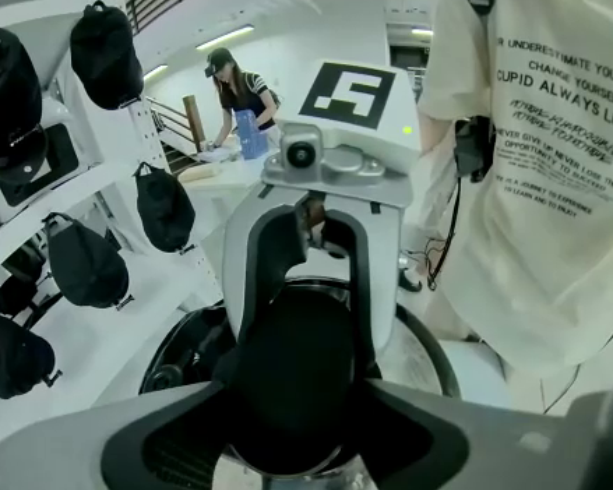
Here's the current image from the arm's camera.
Range to pixel (233, 281)?
Answer:
113mm.
Checking: how far is pixel (334, 151) from my camera right now?
Answer:
131mm.
distance from pixel (106, 305) to pixel (233, 281)?
Answer:
489mm.
which one closer to camera, pixel (106, 305) or pixel (408, 270)?
Answer:
Pixel (106, 305).
What's the camera depth reading for pixel (359, 112)?
Answer:
116mm.
depth from camera for pixel (356, 215)
Answer:
128mm.
Can you tell how far pixel (180, 147) is from the camera?
Answer:
3567mm.
